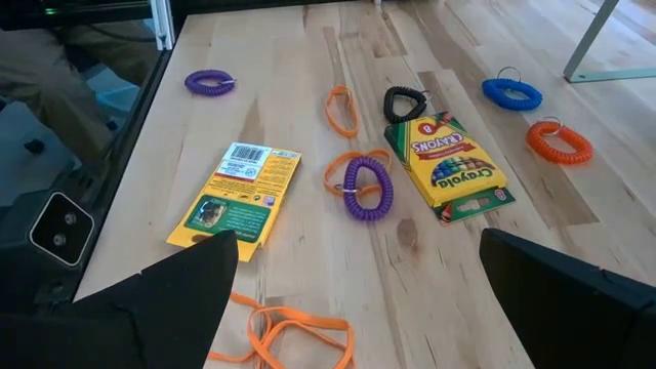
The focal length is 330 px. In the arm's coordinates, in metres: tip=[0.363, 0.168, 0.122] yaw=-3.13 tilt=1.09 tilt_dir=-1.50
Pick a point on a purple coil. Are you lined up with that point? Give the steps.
Purple coil: pixel (365, 214)
Going straight down, the gripper lands at: (373, 350)
Offset right in the picture ≈ 0.000 m
Offset up in the picture ≈ 0.097 m
Picture right, in the arm's axes = (cos(yaw), sin(yaw)) = (cos(-3.13), sin(-3.13)) = (-1.000, -0.012)
Picture up, in the arm's axes = (-sin(yaw), cos(yaw)) = (0.012, -1.000)
Move = offset right · picture right + offset up · picture up = 0.000 · (-1.000, -0.012) + 0.097 · (0.012, -1.000) = (0.001, -0.097) m
New position = tip + move = (0.363, 0.168) + (0.001, -0.097) = (0.364, 0.071) m
Distance to move = √(0.001² + (-0.097)²) = 0.097 m
Lined up (within 0.02 m)? 0.097 ≥ 0.02, so no
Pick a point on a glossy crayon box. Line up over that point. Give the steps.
Glossy crayon box: pixel (458, 178)
Going straight down, the gripper lands at: (373, 350)
Offset right in the picture ≈ 0.082 m
Offset up in the picture ≈ 0.130 m
Picture right, in the arm's axes = (cos(yaw), sin(yaw)) = (cos(-3.13), sin(-3.13)) = (-1.000, -0.012)
Picture up, in the arm's axes = (-sin(yaw), cos(yaw)) = (0.012, -1.000)
Move = offset right · picture right + offset up · picture up = 0.082 · (-1.000, -0.012) + 0.130 · (0.012, -1.000) = (-0.080, -0.131) m
New position = tip + move = (0.363, 0.168) + (-0.080, -0.131) = (0.283, 0.037) m
Distance to move = √((-0.080)² + (-0.131)²) = 0.153 m
Already lined up (within 0.02 m)? 0.153 ≥ 0.02, so no
